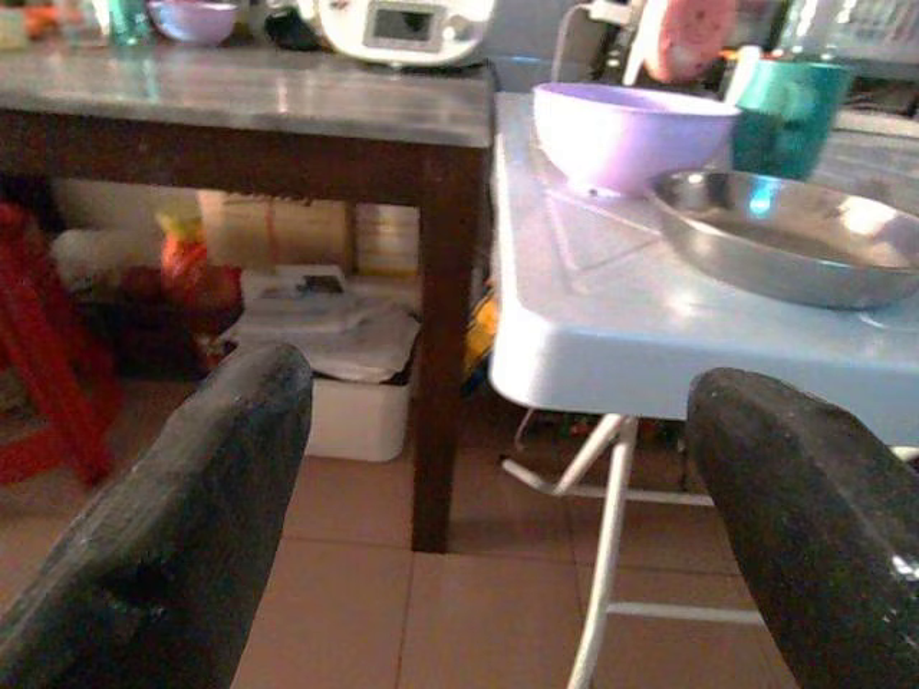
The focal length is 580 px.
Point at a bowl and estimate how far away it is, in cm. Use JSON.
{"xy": [610, 137], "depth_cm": 36.5}
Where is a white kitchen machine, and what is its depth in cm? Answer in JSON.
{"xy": [391, 32], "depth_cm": 89.3}
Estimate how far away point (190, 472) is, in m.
0.062
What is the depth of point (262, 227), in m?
1.154
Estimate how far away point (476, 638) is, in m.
0.866
